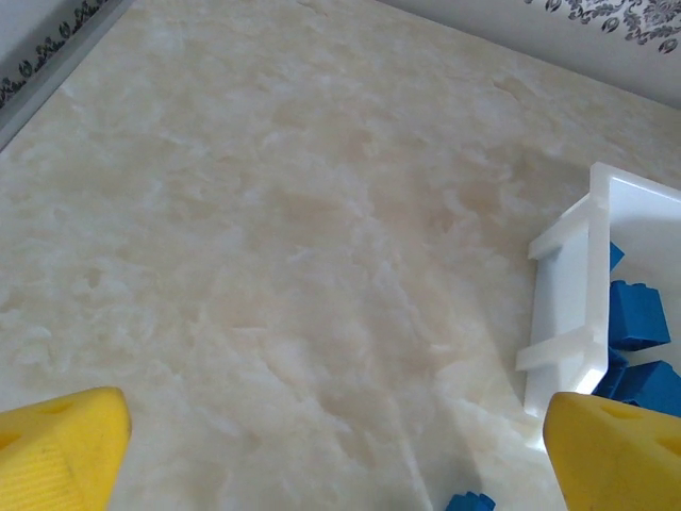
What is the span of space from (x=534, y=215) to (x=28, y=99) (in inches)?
16.63

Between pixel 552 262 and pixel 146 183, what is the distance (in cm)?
30.2

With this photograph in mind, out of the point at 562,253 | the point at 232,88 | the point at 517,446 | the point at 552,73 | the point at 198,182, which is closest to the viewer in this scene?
the point at 517,446

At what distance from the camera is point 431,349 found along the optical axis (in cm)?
28.7

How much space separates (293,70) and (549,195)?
0.251 m

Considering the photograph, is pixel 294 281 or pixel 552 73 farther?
pixel 552 73

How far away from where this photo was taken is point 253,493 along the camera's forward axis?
23.6 centimetres

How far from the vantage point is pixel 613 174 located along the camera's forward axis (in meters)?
0.271

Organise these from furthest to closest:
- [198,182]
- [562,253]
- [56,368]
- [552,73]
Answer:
[552,73]
[198,182]
[562,253]
[56,368]

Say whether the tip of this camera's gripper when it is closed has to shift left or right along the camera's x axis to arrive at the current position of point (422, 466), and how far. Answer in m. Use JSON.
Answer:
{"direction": "right", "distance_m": 0.054}

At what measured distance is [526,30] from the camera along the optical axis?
1.420 feet

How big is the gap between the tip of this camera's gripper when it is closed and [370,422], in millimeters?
182

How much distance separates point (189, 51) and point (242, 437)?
12.65 inches

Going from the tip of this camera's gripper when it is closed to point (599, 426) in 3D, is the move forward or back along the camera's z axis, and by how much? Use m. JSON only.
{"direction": "back", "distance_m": 0.018}

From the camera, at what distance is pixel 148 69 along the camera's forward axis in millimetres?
352

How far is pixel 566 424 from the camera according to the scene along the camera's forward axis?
0.086m

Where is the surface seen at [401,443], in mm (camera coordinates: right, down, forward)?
(42, 114, 259)

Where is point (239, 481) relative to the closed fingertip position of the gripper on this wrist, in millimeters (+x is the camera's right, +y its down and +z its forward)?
(-54, 93, 143)

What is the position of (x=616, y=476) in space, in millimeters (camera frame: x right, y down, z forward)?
(49, 38, 72)

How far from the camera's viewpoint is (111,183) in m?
0.303

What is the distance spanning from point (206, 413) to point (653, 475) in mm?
232

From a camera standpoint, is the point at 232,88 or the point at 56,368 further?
the point at 232,88

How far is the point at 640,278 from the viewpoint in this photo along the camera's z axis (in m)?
0.335

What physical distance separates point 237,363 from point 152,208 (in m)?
0.129

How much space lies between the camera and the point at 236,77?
0.363 metres

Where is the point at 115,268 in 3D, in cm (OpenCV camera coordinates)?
(-14.6, 0.7, 27.8)

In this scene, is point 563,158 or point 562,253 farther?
point 563,158
